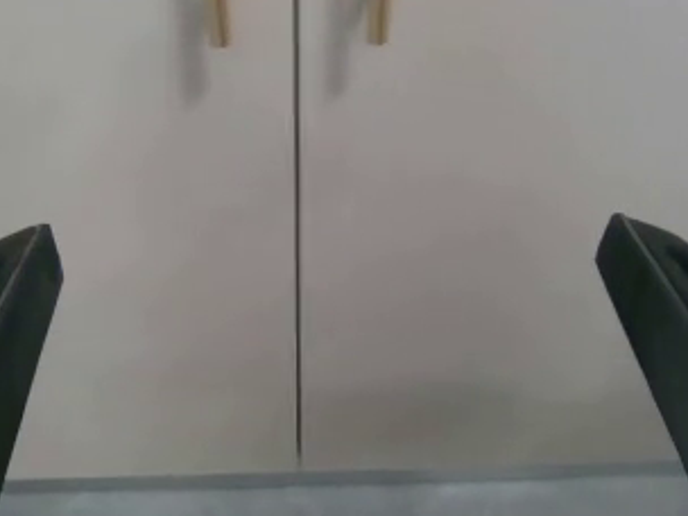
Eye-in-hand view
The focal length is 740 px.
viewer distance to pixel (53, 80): 38.3 cm.
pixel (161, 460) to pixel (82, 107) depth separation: 25.1 cm.
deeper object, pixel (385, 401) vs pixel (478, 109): Pixel (385, 401).
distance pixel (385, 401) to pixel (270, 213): 22.2 cm.
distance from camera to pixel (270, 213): 45.9 cm.
